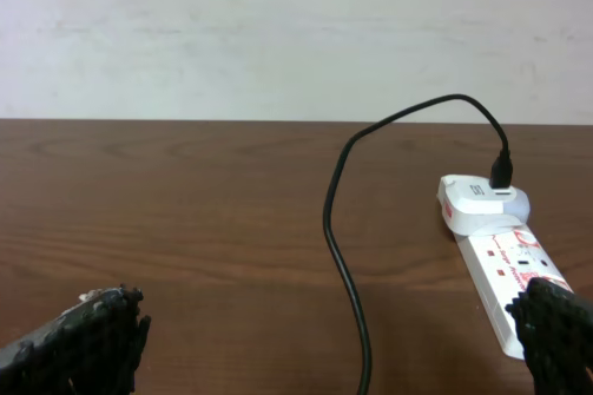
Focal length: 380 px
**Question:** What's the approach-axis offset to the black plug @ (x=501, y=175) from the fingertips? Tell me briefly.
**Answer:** Still 24.0 centimeters.

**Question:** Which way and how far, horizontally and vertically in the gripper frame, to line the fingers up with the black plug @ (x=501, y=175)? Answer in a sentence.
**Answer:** Move the gripper 16.1 centimeters to the right and 6.5 centimeters down.

